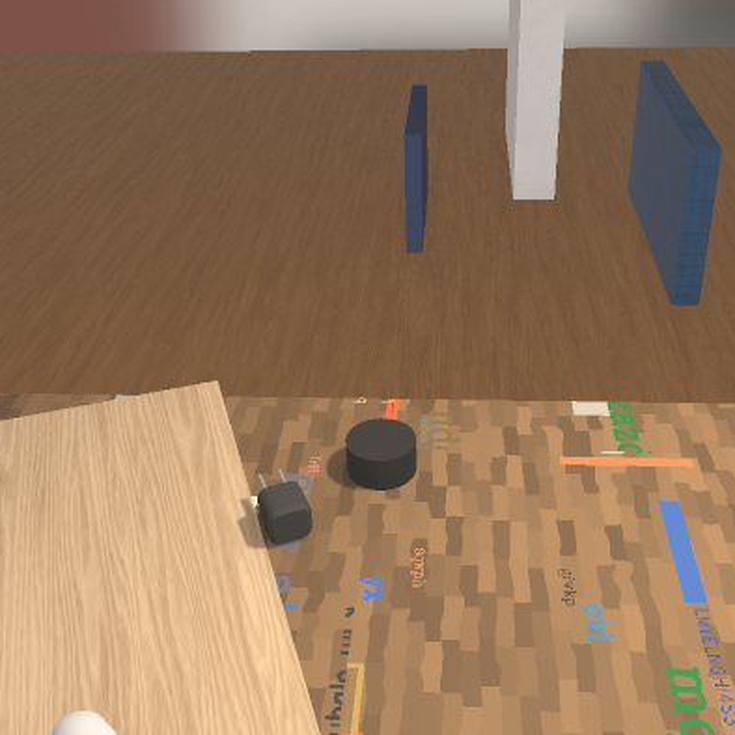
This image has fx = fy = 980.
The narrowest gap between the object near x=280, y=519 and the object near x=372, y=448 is 4 cm.
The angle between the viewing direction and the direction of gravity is 58 degrees.
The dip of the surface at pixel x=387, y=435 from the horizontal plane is 0 degrees.
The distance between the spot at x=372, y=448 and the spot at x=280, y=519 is 8 cm.
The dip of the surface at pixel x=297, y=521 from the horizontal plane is 89 degrees.
